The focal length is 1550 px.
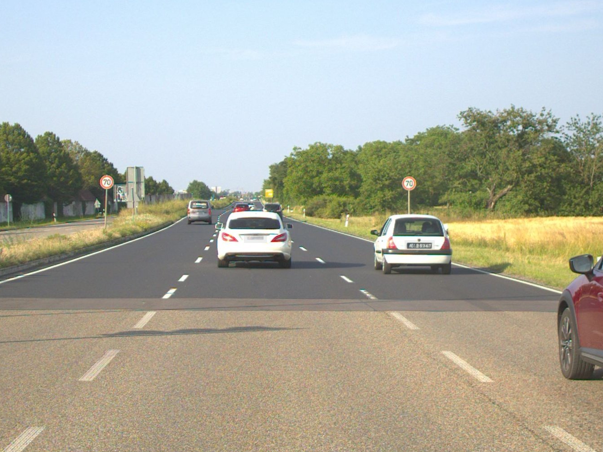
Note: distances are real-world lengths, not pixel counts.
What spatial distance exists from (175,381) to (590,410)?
3.86 m

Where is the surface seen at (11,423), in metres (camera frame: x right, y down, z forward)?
(-2.07, 1.41, 10.99)

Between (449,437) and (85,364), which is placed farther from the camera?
(85,364)

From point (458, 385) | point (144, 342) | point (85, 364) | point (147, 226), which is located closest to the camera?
point (458, 385)

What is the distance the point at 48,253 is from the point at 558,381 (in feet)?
92.2

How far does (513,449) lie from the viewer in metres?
10.2

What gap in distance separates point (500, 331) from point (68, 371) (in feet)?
23.2

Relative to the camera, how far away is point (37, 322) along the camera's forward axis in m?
20.3

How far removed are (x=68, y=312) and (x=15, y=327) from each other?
9.33 ft

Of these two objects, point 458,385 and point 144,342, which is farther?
point 144,342

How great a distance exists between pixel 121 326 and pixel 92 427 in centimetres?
886

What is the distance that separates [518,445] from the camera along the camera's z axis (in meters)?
10.4

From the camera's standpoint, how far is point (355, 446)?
10.3 m

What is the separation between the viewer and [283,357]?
16.2 meters

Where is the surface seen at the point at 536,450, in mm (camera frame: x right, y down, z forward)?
(1537, 1462, 10166)

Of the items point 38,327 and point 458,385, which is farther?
point 38,327

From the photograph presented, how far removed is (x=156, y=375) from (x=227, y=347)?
9.73 ft

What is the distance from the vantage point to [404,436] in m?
10.7

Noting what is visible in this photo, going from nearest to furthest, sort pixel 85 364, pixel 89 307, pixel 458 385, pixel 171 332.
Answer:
pixel 458 385 < pixel 85 364 < pixel 171 332 < pixel 89 307

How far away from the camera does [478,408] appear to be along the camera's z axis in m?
12.3

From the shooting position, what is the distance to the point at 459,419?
1156 cm

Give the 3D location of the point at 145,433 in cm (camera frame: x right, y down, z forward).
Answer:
(-108, 143, 1070)

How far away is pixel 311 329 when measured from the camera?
1987 centimetres
